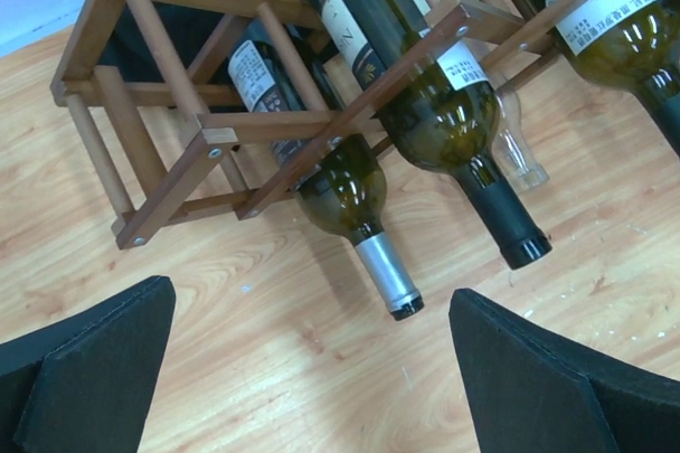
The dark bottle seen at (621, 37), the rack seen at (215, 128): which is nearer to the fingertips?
The rack.
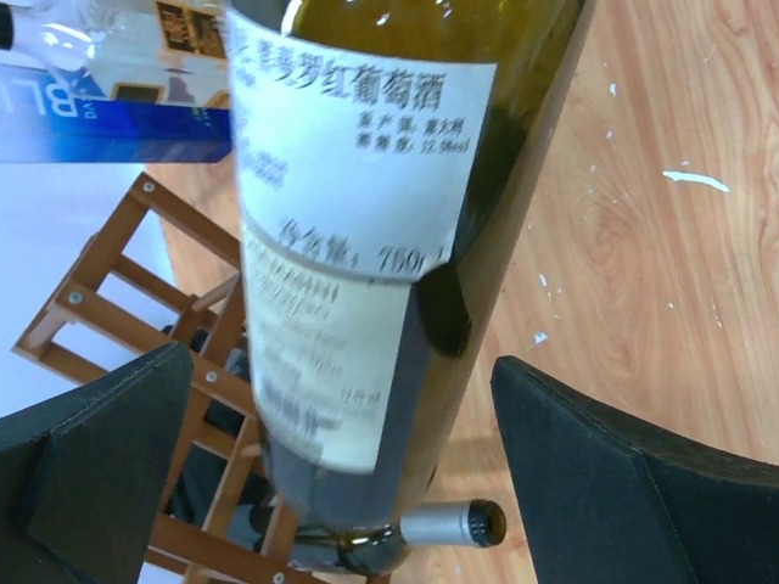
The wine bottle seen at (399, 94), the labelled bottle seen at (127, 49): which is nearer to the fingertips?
The wine bottle.
